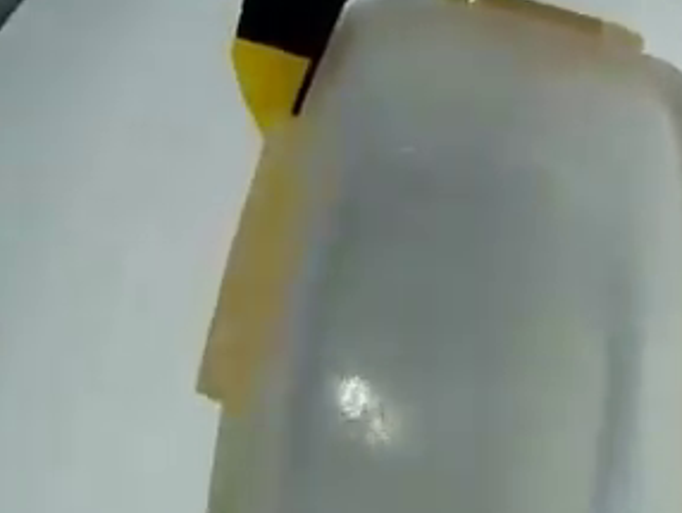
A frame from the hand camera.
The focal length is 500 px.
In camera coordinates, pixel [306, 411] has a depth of 10 centimeters.
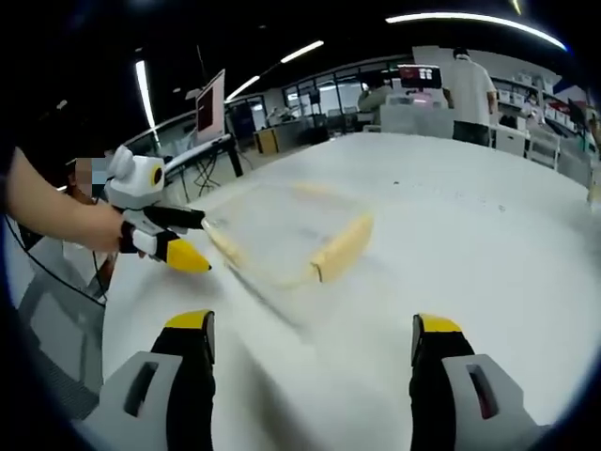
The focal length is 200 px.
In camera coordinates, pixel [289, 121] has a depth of 441 centimeters.
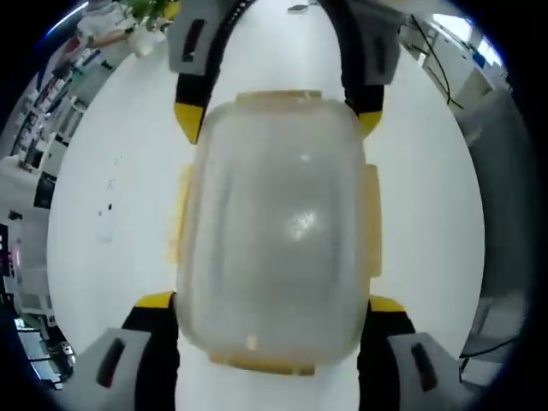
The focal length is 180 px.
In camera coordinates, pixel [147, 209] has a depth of 19 centimeters.
